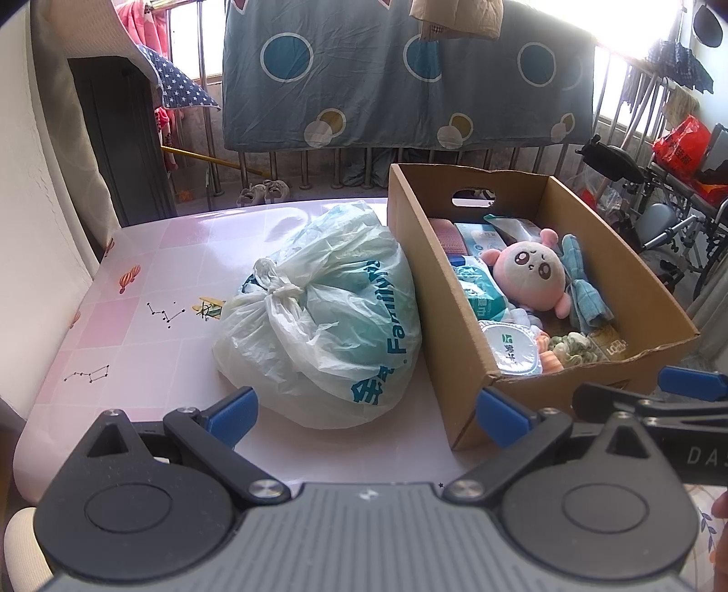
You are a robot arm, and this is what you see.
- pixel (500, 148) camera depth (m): 1.411
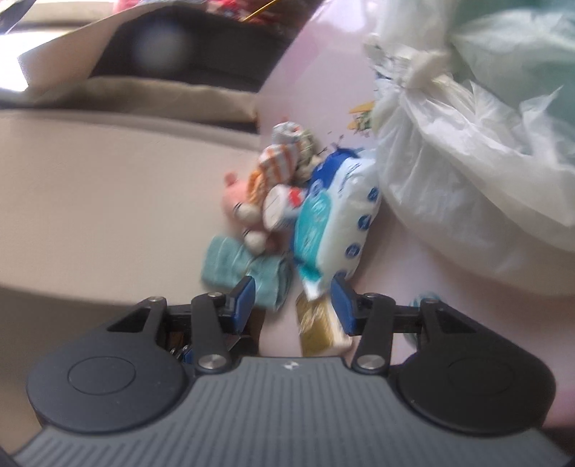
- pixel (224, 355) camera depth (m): 0.058
